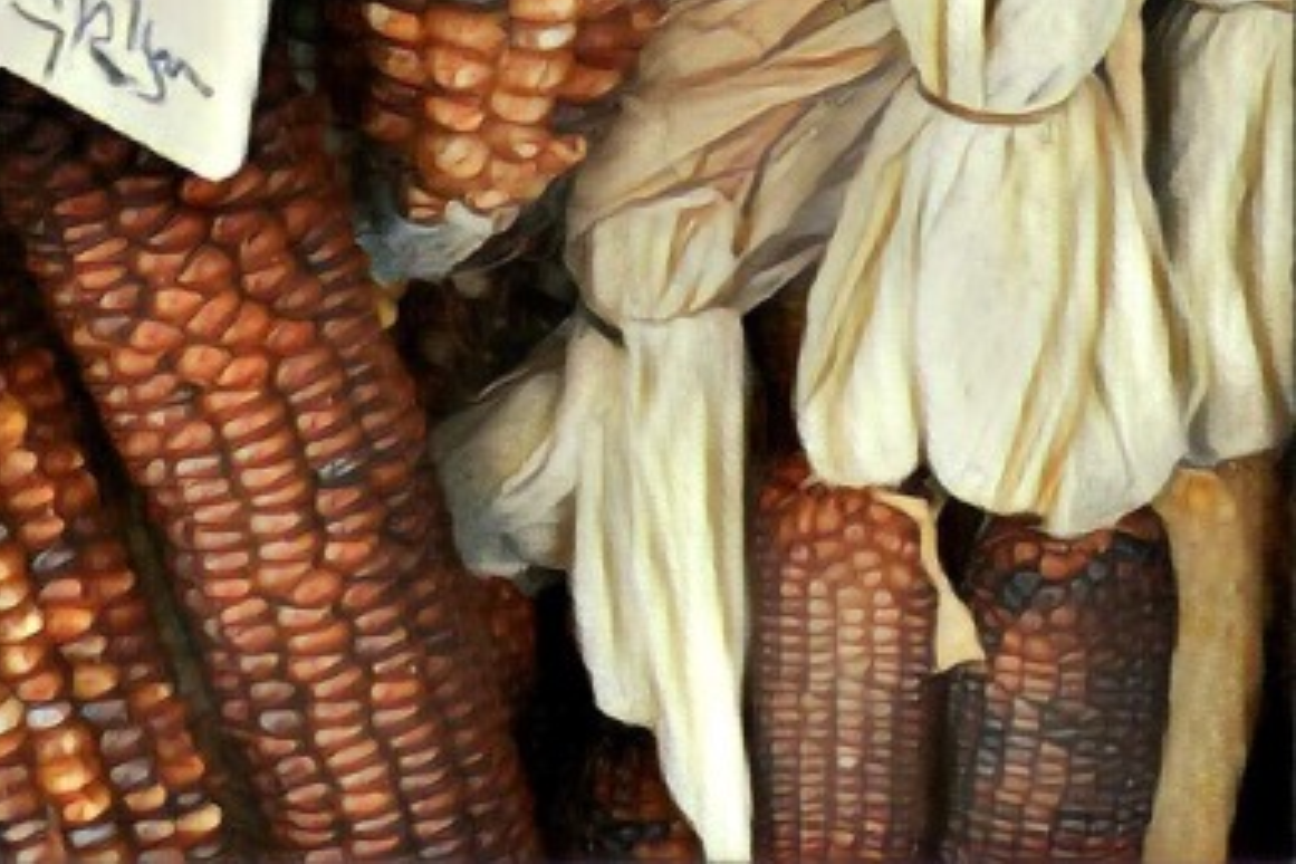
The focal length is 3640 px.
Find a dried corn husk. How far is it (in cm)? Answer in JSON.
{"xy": [748, 85], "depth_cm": 51.9}
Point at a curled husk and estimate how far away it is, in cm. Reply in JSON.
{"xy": [688, 289], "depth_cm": 52.7}
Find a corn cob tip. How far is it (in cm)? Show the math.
Position in the image: (413, 236)
Endpoints: (356, 222), (480, 246)
Apparent size = √((480 - 356)² + (246 - 222)²) = 126 px
Physical size ≈ 1.8 cm
Distance from the camera = focal length × physical size / apparent size = 3640 × 1.8 / 126 = 52.0 cm
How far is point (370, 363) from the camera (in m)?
0.526
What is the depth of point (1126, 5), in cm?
51.5
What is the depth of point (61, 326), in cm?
52.5
